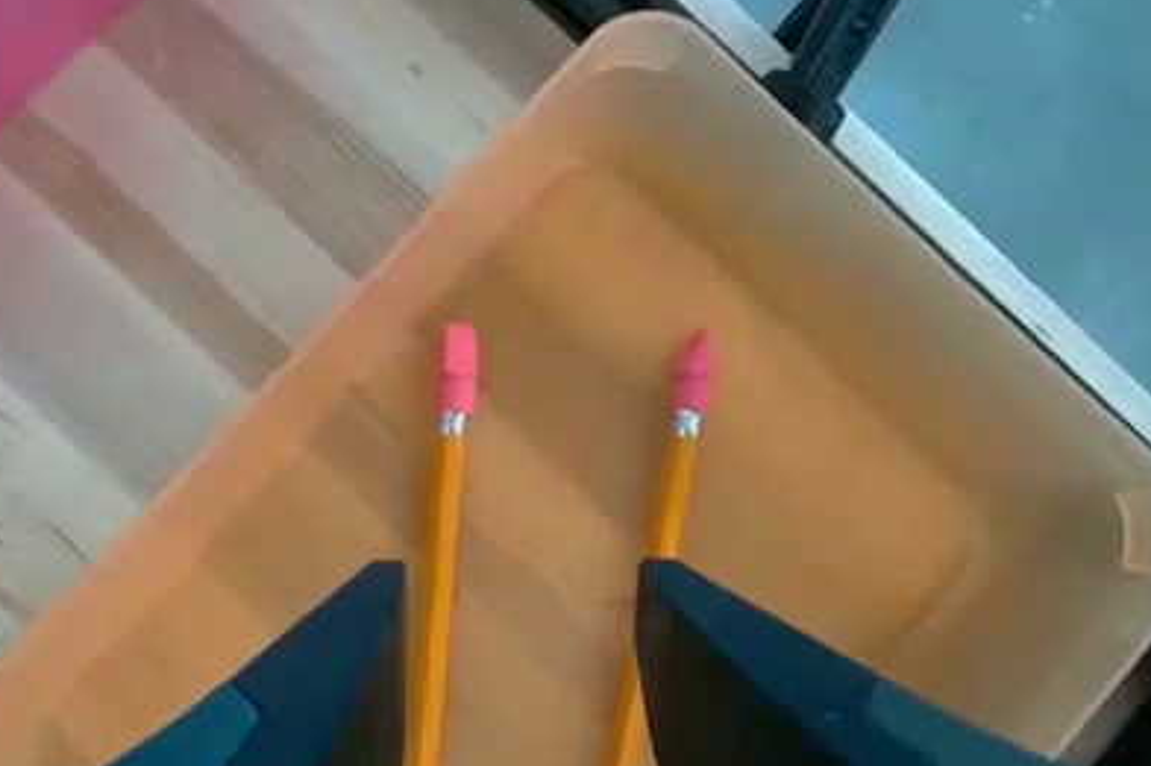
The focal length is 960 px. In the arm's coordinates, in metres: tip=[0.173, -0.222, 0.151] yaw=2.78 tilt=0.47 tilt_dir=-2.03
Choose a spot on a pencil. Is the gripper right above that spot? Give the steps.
Pencil: at (697, 359)
Where the gripper would land: (453, 564)
Offset right in the image ≈ 0.068 m
Offset up in the image ≈ 0.058 m
Image right, in the arm's axes = (cos(yaw), sin(yaw)) = (cos(2.78), sin(2.78)) = (-0.935, 0.354)
Image up, in the arm's axes = (-sin(yaw), cos(yaw)) = (-0.354, -0.935)
Move = offset right × image right + offset up × image up = 0.068 × (-0.935, 0.354) + 0.058 × (-0.354, -0.935) = (-0.084, -0.030) m
Goal = tip + move = (0.173, -0.222) + (-0.084, -0.030) = (0.089, -0.252) m
Distance to move = √((-0.084)² + (-0.030)²) = 0.089 m
Lined up (within 0.02 m)? 0.089 ≥ 0.02, so no
